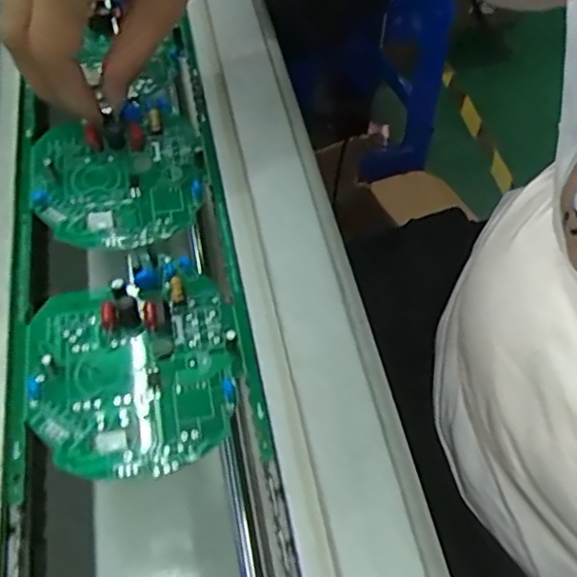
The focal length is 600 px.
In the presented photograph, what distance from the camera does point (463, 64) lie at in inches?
59.00

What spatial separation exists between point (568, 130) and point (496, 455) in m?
0.166

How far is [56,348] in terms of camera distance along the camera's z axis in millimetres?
242

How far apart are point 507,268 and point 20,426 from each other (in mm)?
246

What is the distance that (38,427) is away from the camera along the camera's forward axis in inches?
8.80

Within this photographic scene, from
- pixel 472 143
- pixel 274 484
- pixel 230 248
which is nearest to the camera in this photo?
pixel 274 484

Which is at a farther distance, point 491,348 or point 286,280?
point 491,348

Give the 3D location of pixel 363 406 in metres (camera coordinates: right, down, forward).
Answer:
(0.028, 0.044, 0.224)

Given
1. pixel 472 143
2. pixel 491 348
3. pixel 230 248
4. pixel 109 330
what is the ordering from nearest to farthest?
pixel 109 330, pixel 230 248, pixel 491 348, pixel 472 143

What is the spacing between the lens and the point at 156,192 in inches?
11.29

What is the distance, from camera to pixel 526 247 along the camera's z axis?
314 mm

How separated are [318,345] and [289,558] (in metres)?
0.079

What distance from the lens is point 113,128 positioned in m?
0.296

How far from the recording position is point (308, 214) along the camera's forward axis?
0.278 m

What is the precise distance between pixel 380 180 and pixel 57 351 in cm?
91.9

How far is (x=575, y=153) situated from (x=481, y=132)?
1.231 metres

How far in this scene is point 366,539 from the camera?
20.1 cm

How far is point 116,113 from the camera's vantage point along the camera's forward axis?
29.8 centimetres

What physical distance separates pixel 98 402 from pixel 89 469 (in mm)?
25

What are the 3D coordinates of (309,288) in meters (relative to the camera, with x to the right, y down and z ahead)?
(0.009, 0.000, 0.257)

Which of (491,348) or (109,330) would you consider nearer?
(109,330)

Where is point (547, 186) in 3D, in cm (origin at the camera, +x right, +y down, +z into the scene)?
(14.8, -5.8, 34.1)

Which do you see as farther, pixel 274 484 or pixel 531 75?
pixel 531 75
